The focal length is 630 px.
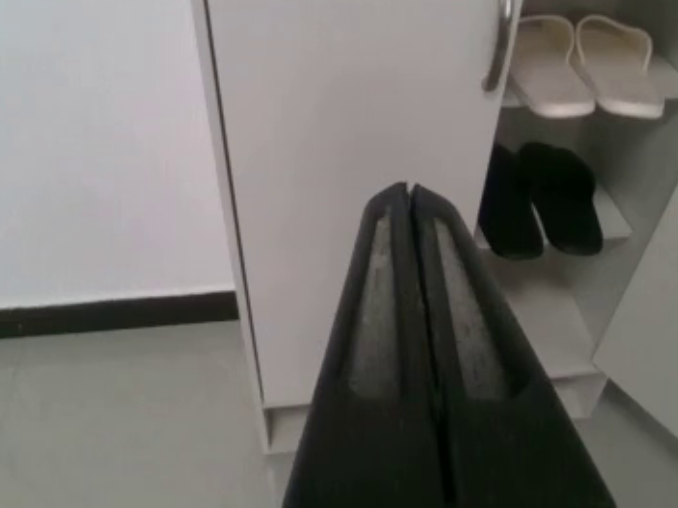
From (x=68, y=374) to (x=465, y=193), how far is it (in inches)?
31.92

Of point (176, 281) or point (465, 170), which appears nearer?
point (465, 170)

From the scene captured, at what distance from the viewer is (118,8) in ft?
2.532

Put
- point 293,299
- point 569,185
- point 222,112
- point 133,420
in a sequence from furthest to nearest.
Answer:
point 133,420
point 569,185
point 293,299
point 222,112

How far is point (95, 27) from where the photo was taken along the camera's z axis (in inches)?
30.98

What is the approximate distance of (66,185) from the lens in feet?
3.129

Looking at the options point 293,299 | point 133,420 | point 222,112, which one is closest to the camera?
point 222,112

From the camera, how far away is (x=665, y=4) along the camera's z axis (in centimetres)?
73.3

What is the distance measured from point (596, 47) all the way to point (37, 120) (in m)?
0.725

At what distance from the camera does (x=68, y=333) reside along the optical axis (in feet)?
3.824

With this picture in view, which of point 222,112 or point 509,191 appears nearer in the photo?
point 222,112

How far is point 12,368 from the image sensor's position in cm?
112.6

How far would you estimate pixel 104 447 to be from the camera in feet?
3.402

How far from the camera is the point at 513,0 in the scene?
1.643 ft

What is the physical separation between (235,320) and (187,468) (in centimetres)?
28.2

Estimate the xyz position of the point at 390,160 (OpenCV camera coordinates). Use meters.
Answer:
(0.049, -0.090, 0.604)

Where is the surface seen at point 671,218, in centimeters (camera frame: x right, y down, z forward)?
(39.3, -4.3, 73.5)

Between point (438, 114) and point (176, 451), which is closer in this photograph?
point (438, 114)

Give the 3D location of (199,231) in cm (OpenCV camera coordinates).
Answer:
(-22.8, -3.8, 104.7)

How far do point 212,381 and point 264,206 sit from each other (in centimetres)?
58.0

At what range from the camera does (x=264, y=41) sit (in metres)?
0.497

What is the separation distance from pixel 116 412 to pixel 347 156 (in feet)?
2.325

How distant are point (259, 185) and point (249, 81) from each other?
0.111m
